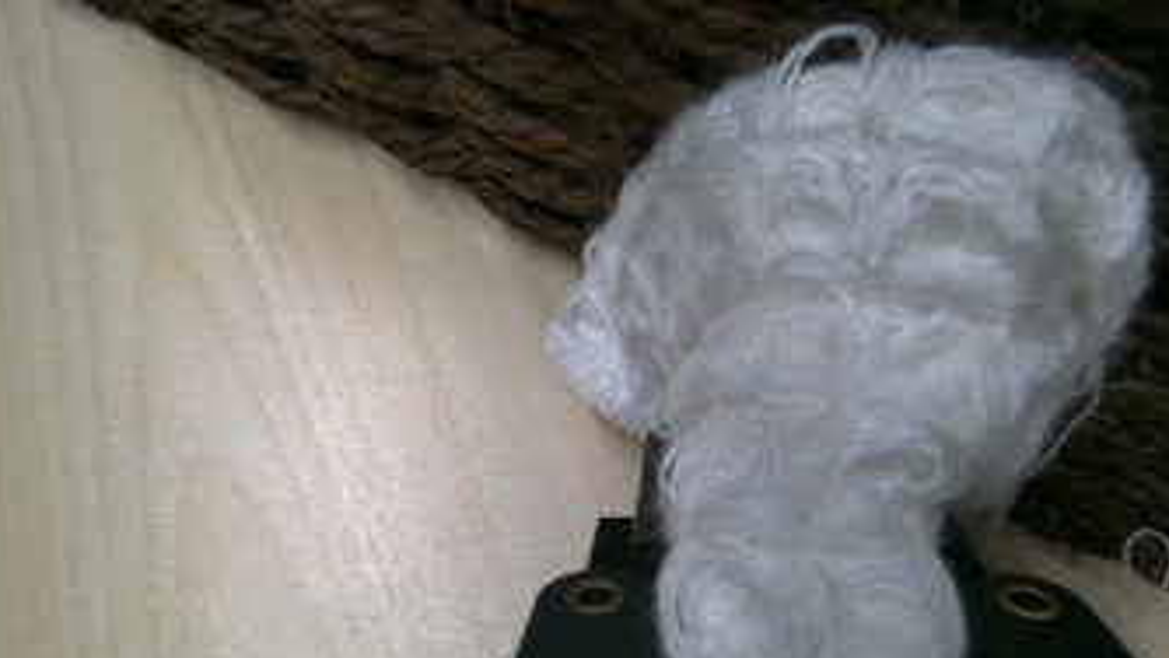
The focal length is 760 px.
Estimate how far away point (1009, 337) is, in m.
0.064
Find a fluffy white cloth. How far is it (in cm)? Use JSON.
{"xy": [845, 309], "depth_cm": 6.6}
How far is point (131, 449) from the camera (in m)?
0.115
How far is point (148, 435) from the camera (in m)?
0.116
